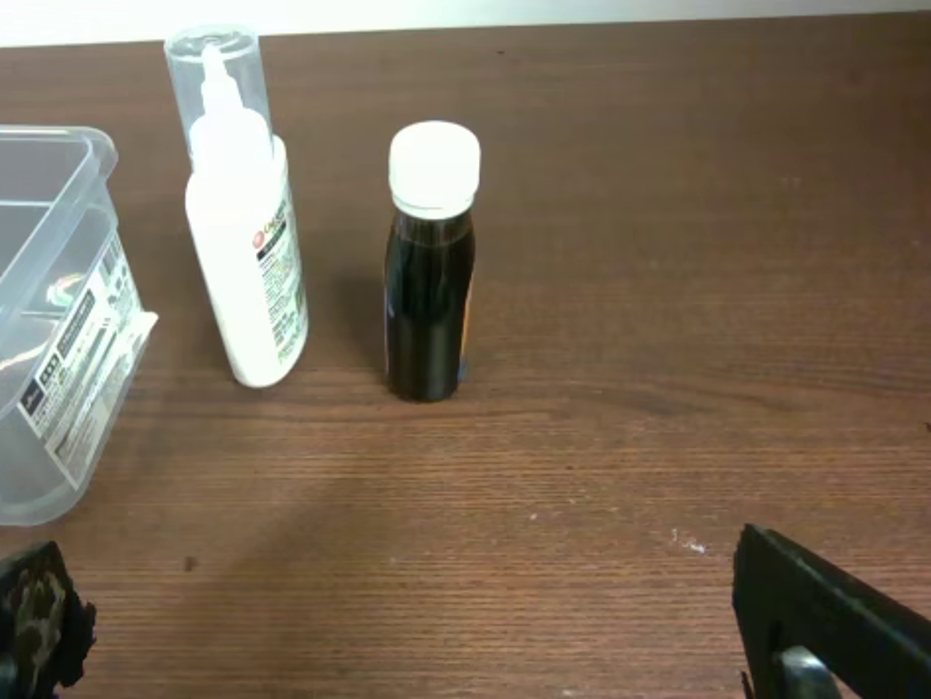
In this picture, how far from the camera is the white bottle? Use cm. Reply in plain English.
Close to 21.8 centimetres.
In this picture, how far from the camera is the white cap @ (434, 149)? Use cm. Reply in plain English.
Close to 21.1 centimetres.
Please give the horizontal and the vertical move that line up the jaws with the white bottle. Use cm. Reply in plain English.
You'd go 4.8 centimetres to the left and 2.5 centimetres up.
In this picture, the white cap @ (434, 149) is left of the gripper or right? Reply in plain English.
The white cap @ (434, 149)? right.
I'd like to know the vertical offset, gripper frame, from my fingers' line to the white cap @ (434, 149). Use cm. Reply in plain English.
About 4.1 centimetres up.
